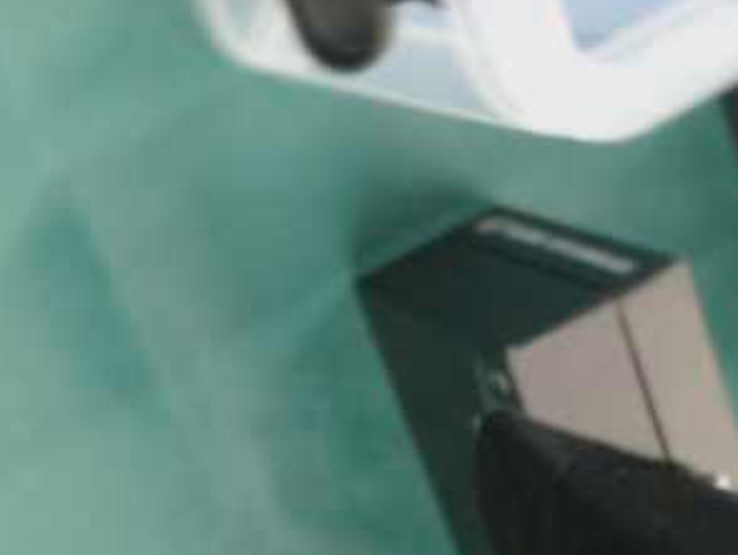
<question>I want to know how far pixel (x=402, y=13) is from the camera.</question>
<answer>It's 32.2 cm away.</answer>
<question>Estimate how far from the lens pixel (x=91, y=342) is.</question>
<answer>Roughly 42.3 cm.</answer>
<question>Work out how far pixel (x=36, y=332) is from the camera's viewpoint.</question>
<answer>Pixel (x=36, y=332) sits about 41.6 cm away.</answer>
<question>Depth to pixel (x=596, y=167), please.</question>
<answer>Depth: 48.3 cm.</answer>
